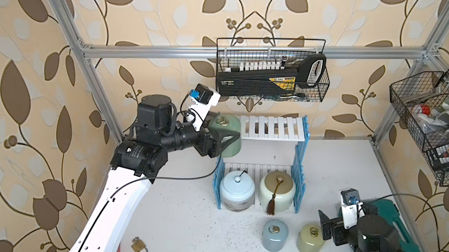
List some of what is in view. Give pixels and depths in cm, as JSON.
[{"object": "black yellow tool box", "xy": [248, 82], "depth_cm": 84.3}]
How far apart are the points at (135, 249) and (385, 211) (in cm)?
86.2
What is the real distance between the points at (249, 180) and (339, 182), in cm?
40.2
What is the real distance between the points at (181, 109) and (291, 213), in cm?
61.1
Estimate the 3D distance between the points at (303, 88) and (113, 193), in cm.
73.9
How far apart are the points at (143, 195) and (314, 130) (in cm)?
93.2
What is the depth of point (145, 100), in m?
0.502
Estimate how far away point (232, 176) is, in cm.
92.5
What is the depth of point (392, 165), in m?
1.190
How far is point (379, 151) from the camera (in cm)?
124.4
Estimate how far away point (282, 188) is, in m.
0.913
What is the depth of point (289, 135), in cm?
85.9
